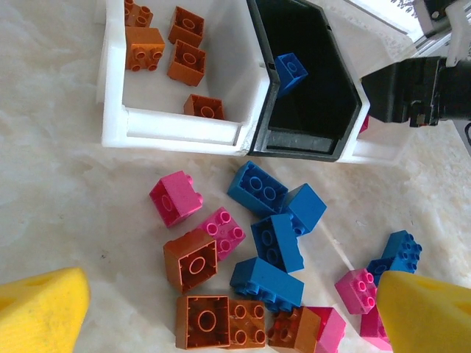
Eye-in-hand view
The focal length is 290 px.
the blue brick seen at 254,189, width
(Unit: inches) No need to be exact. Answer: 2 inches.
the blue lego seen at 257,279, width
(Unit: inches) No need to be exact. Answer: 1 inch.
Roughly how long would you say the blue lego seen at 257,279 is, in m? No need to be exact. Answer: 0.06 metres.
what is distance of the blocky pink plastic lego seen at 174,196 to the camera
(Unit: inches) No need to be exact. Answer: 8 inches.
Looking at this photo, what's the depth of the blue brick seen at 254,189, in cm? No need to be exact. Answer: 25 centimetres.
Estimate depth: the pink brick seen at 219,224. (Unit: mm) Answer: 227 millimetres.
